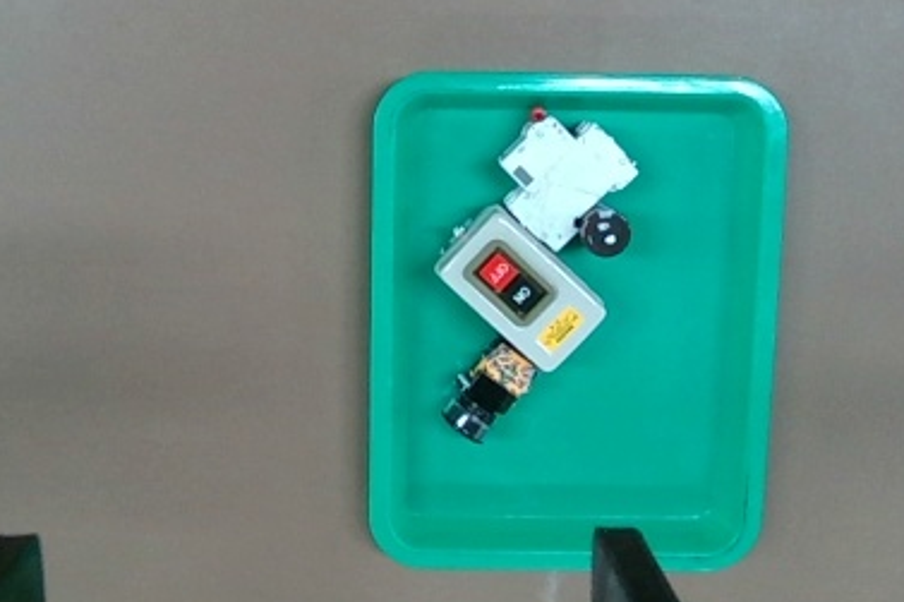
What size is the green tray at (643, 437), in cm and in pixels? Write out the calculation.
Real size ≈ 32.6 cm
Edge pixels: (573, 566), (580, 77)
Apparent size = sqrt((580 - 573)^2 + (566 - 77)^2) = 489 px
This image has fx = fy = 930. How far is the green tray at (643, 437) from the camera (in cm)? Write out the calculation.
Depth = focal length * real size / apparent size = 930 * 32.6 / 489 = 62.0 cm
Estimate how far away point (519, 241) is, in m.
0.569
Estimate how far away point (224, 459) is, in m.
0.640
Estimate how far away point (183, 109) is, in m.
0.610
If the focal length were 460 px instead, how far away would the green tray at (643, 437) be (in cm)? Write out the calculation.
Depth = focal length * real size / apparent size = 460 * 32.6 / 489 = 30.7 cm
